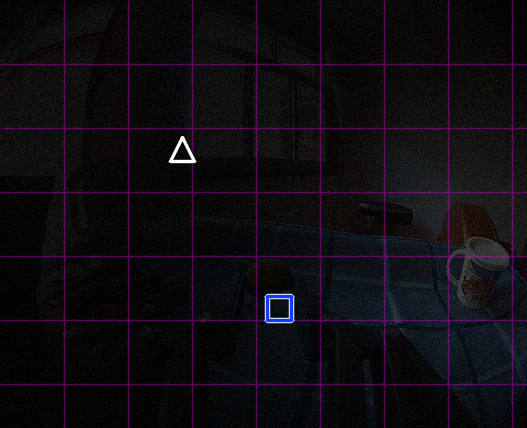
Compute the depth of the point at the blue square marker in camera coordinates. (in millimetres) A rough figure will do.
about 256 millimeters
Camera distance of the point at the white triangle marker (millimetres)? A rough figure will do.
about 1104 millimeters
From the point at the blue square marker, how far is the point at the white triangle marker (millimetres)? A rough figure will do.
about 1159 millimeters
